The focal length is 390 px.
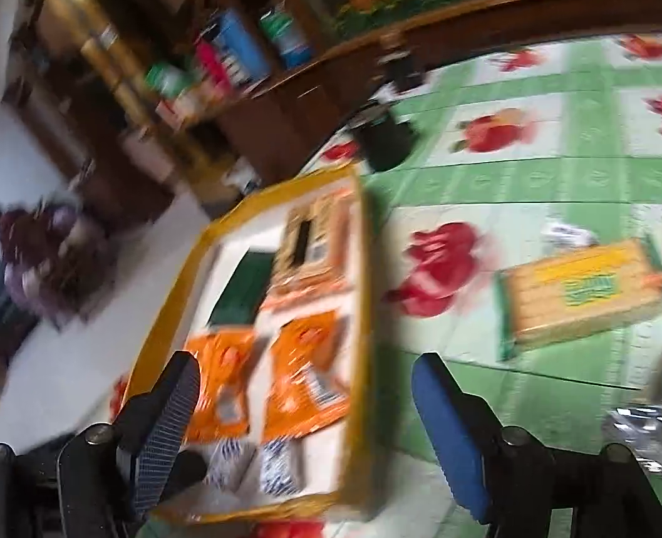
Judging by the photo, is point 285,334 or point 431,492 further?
point 285,334

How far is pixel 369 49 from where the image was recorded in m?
1.21

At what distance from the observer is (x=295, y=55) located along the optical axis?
1.36 m

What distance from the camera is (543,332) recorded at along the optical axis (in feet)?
0.56

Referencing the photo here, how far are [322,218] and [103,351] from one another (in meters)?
2.45

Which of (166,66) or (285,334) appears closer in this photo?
(285,334)

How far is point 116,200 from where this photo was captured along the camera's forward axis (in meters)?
3.50

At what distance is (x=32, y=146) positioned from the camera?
11.170 ft

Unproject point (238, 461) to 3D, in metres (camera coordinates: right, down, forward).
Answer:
(-0.055, 0.120, 0.213)

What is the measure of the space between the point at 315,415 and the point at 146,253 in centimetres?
320.3

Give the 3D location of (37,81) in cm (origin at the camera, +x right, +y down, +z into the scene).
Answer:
(-275.2, -176.9, 252.7)

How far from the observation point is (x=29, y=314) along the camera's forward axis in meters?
3.23

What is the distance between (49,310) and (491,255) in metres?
3.40

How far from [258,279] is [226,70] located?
1.73 metres

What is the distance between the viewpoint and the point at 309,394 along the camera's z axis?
0.22 metres

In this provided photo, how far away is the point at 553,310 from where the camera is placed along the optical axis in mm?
172

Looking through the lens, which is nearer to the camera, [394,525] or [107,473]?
[107,473]
